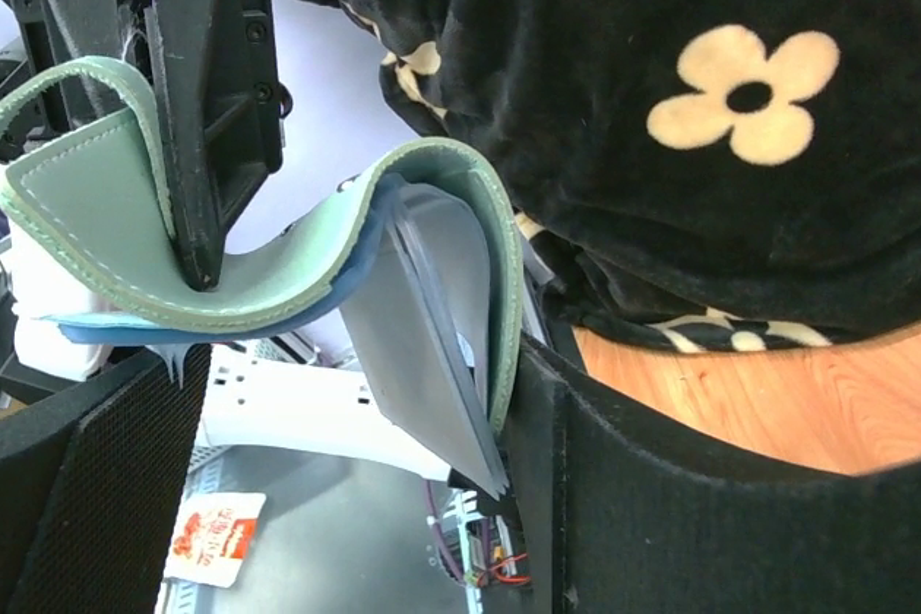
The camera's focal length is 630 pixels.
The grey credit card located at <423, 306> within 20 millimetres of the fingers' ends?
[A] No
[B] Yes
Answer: [A] No
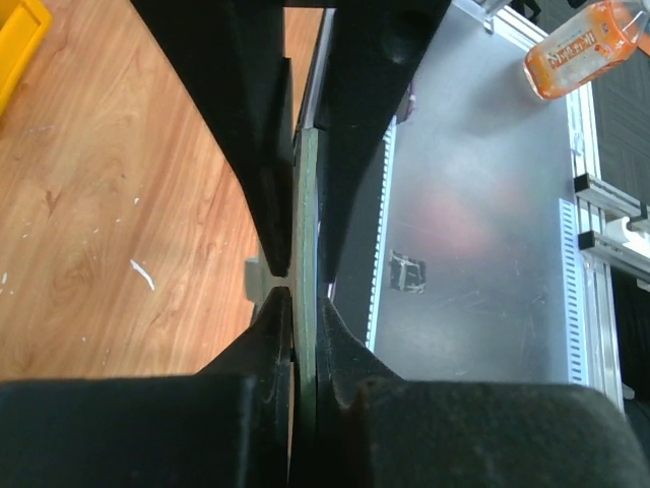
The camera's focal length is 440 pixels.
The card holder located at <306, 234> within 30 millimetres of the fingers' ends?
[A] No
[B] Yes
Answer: [A] No
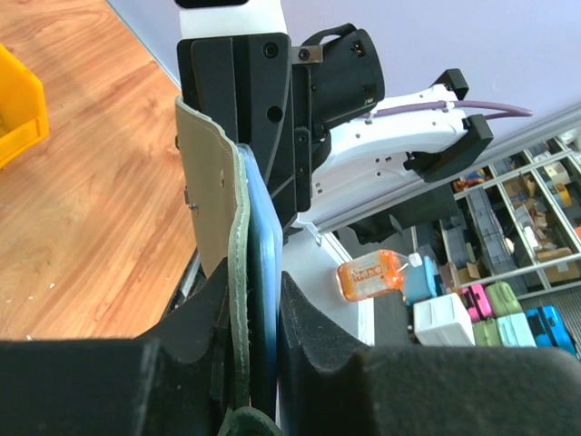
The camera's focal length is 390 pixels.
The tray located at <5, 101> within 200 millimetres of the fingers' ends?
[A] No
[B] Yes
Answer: [A] No
